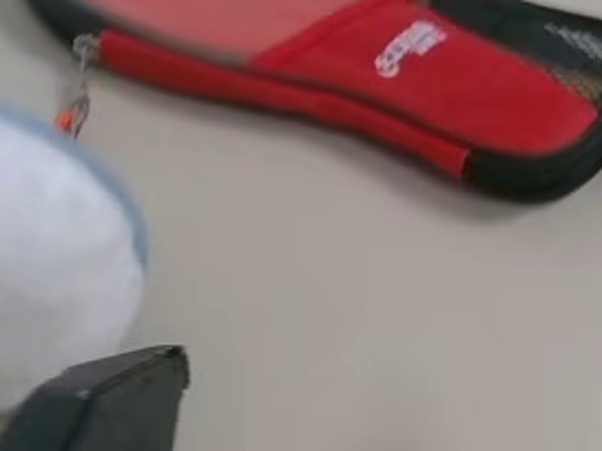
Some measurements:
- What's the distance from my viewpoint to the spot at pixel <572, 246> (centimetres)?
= 27.6
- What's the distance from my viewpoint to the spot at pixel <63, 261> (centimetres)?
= 17.5
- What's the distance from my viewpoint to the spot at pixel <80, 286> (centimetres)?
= 17.9
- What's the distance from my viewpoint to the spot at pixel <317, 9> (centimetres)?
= 35.2
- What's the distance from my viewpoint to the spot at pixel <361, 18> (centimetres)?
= 34.4
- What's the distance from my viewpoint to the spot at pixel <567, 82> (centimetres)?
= 32.3
